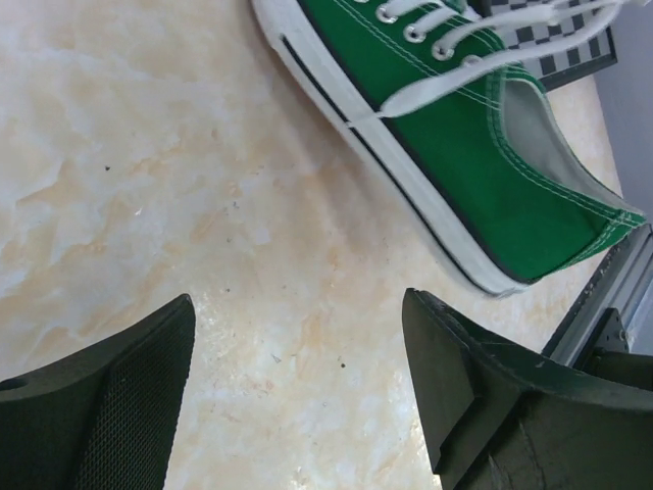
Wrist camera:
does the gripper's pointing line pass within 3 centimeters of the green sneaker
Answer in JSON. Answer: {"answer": false}
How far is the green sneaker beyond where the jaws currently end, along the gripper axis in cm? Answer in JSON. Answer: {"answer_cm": 10.6}
